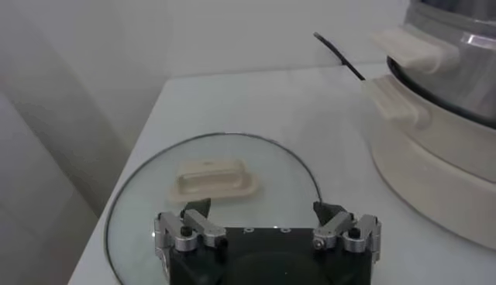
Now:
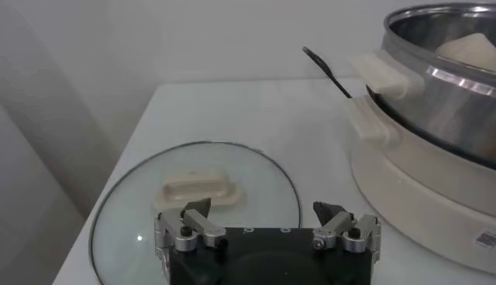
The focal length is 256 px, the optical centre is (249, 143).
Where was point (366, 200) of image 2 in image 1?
[390, 188]
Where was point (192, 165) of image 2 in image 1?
[205, 157]
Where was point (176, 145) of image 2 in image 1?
[187, 139]
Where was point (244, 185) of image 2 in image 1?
[260, 176]
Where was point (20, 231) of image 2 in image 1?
[36, 231]
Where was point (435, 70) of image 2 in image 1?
[472, 36]
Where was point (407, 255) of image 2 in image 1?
[439, 243]
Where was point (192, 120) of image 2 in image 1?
[203, 113]
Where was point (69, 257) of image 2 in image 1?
[85, 254]
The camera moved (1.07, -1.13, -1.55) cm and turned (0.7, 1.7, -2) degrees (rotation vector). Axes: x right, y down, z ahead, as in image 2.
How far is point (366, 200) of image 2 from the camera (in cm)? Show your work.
Match in image 1: (390, 188)
Lens distortion: small
With the camera's turn undone = (390, 188) rotated by (-0.7, -1.7, 2) degrees = (379, 195)
Shift in x = 379 - 366 = 13 px
Pixels from centre = 379 - 249 = 130 px
Depth = (focal length × move right - pixels from centre × move ahead) / shift = (256 × 1.07 - 130 × (-1.55)) / 13 = (273.92 - (-201.5)) / 13 = 475.42 / 13 = 36.6 cm
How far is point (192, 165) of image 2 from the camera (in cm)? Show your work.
Match in image 1: (205, 157)
Lens distortion: small
With the camera's turn undone = (205, 157) rotated by (-0.7, -1.7, 2) degrees = (197, 159)
Shift in y = 159 - 165 = -6 px, too small to triangulate
Depth by eye ≈ 42.2 cm
